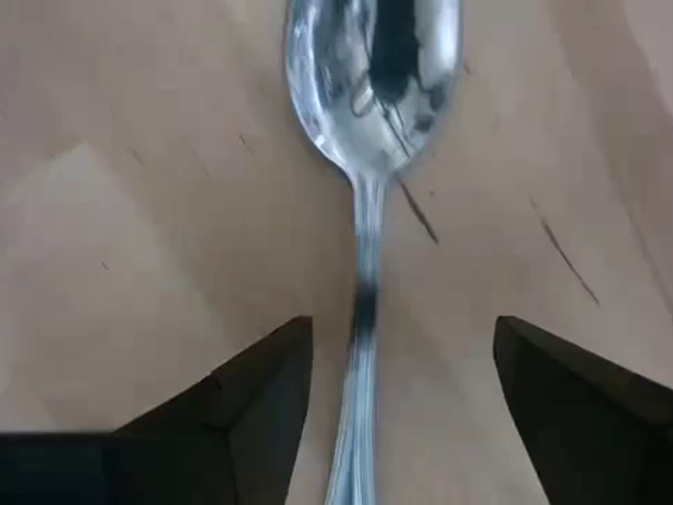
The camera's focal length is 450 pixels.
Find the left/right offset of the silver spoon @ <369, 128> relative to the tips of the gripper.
Left 0.3 inches.
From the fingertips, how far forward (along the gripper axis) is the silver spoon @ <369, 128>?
0.4 inches.
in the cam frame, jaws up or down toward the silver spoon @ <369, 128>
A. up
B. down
A
